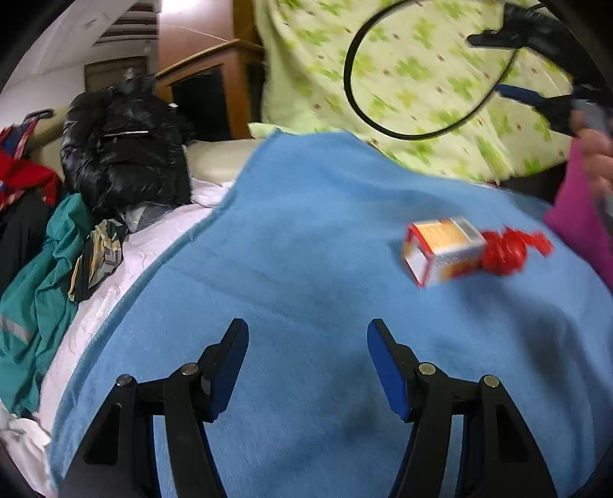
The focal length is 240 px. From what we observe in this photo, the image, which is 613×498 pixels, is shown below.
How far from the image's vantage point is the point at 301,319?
0.674 ft

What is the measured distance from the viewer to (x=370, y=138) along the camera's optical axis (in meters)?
0.525

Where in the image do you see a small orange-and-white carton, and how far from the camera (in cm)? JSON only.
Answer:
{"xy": [441, 251], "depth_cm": 19.7}

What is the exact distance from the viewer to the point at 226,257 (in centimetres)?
28.6

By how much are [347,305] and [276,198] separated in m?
0.267

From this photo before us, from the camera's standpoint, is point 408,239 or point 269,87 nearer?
point 408,239

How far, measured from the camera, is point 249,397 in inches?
5.93

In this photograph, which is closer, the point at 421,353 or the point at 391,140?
the point at 421,353

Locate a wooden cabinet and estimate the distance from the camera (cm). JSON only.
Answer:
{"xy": [215, 88], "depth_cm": 63.2}

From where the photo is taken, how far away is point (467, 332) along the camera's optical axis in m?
0.172

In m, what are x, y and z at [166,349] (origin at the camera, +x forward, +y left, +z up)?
(0.183, 0.132, -0.082)

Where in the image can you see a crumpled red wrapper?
[512, 249]

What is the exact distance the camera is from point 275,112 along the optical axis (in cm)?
77.8

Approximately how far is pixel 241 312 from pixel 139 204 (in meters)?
0.389

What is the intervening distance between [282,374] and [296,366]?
0.043 feet

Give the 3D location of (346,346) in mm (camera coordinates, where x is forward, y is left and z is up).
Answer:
(181, -33, -69)

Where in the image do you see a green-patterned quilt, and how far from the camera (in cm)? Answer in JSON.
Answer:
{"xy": [414, 77], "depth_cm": 56.1}

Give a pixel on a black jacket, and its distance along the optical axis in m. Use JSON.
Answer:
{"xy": [127, 153], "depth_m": 0.361}

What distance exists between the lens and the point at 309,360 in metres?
0.174

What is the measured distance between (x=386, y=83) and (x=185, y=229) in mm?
770

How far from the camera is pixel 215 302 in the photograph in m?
0.225

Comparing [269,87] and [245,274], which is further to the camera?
[269,87]
